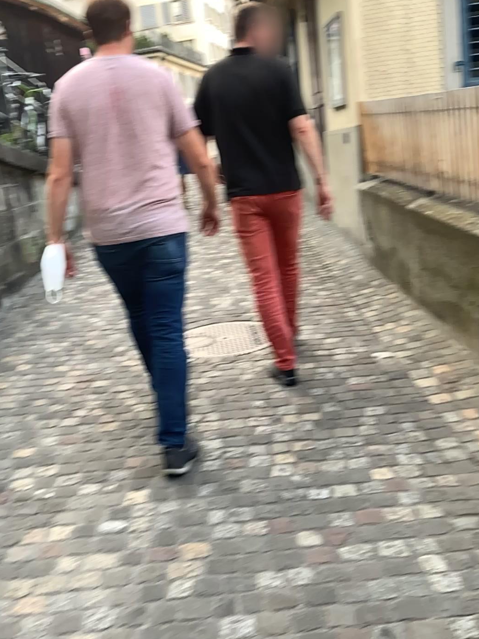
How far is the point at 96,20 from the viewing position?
2.86m

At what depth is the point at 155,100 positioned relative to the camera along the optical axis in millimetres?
2812

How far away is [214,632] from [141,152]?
5.65 ft

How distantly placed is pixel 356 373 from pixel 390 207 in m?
1.59

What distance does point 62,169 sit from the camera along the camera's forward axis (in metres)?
2.91

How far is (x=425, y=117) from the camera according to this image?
13.8ft

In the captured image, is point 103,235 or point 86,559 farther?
point 103,235

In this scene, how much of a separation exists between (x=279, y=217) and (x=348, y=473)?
142 cm

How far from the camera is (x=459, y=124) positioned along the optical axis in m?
3.69

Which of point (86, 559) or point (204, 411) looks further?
point (204, 411)

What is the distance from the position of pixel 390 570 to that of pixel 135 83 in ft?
6.37

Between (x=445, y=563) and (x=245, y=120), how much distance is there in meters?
2.22

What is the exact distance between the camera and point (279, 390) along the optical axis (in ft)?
12.1

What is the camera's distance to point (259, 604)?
84.0 inches

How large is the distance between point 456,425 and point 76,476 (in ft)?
5.30

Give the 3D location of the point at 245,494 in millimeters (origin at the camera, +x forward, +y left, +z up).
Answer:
(2760, -23, -659)

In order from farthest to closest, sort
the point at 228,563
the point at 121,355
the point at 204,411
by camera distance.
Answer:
the point at 121,355 → the point at 204,411 → the point at 228,563

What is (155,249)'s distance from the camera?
2.90m

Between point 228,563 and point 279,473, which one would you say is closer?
point 228,563

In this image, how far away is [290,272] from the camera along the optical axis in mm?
3834

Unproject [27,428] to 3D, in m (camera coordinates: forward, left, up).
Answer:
(3.55, 1.02, -0.53)

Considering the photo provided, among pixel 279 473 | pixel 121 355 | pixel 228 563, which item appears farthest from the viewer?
pixel 121 355

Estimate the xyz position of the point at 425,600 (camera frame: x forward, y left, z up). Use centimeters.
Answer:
(208, -53, -81)
